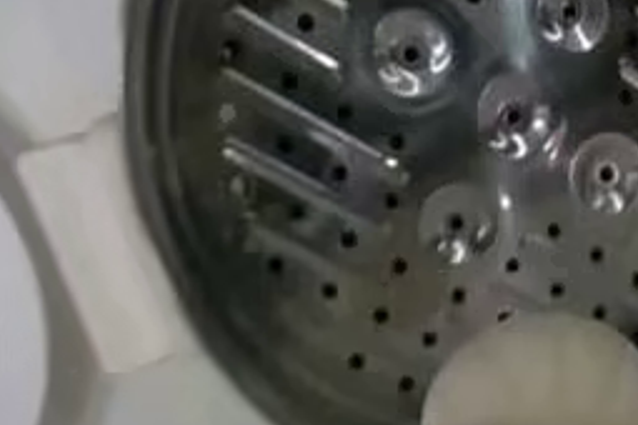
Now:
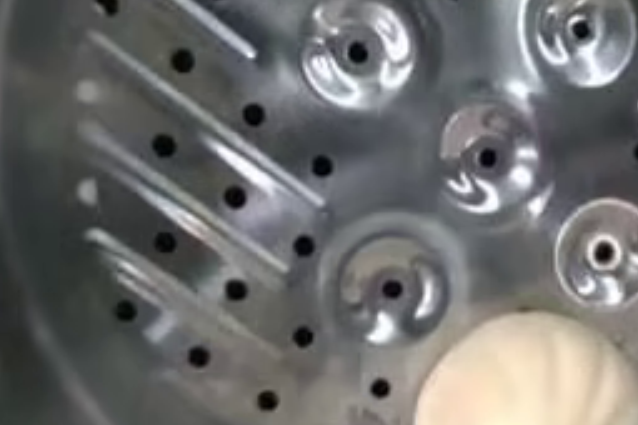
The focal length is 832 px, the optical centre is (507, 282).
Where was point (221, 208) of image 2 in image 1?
[330, 182]
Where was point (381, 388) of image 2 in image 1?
[459, 295]
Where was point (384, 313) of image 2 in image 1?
[455, 241]
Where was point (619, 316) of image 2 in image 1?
[623, 219]
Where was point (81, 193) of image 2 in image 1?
[233, 187]
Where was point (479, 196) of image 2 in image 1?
[512, 146]
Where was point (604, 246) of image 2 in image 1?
[606, 169]
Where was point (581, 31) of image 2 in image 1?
[570, 12]
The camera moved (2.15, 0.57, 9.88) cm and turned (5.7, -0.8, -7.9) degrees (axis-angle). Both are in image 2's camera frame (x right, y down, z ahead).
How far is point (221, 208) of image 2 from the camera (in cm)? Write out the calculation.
Same point in image 1: (330, 182)
Lens distortion: small
Without the rotation = (330, 182) rotated by (-5.7, 0.8, 7.9) degrees = (353, 243)
Shift in x = 353 − 221 = 132 px
Pixels from centre = 353 − 507 = -154 px
Depth = (focal length × move right − pixels from centre × move ahead) ÷ shift = (832 × 2.15 − (-154) × 9.88) ÷ 132 = (1788.8 − (-1521.52)) ÷ 132 = 3310.32 ÷ 132 = 25.1 cm
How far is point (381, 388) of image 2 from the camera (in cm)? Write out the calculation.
Same point in image 1: (459, 295)
Lens distortion: small
Without the rotation = (459, 295) rotated by (-5.7, 0.8, 7.9) degrees = (463, 372)
Shift in x = 463 − 381 = 82 px
Pixels from centre = 463 − 507 = -44 px
Depth = (focal length × move right − pixels from centre × move ahead) ÷ shift = (832 × 2.15 − (-44) × 9.88) ÷ 82 = (1788.8 − (-434.72)) ÷ 82 = 2223.52 ÷ 82 = 27.1 cm
